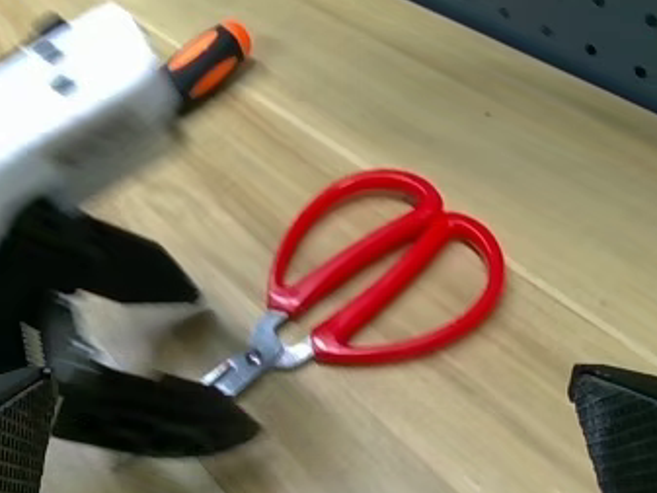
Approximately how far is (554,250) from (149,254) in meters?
0.165

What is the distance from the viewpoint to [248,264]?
348 mm

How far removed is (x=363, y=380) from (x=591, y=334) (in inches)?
3.44

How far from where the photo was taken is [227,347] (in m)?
0.322

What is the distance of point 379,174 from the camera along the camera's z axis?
359 millimetres

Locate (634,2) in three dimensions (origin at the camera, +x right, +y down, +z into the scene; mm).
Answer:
(128, -102, 352)

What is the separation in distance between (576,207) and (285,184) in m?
0.130

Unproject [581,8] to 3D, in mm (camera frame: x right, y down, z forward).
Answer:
(114, -107, 376)

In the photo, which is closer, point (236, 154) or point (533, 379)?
point (533, 379)

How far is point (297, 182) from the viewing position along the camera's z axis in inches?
14.78

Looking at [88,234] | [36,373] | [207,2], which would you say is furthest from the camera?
[207,2]

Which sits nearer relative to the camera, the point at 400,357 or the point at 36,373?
the point at 36,373

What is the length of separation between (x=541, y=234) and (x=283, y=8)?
8.73 inches

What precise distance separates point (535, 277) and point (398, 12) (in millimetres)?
192

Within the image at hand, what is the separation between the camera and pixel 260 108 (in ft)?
1.354

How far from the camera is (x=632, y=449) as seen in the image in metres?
0.093

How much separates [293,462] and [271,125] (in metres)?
0.186

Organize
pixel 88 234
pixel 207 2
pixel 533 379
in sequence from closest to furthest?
1. pixel 88 234
2. pixel 533 379
3. pixel 207 2

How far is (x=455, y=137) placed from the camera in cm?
37.9

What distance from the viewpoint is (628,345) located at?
0.975 feet

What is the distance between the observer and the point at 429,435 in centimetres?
28.4

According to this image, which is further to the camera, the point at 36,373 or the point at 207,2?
the point at 207,2

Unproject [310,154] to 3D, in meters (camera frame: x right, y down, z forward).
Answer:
(-0.009, -0.044, 0.385)
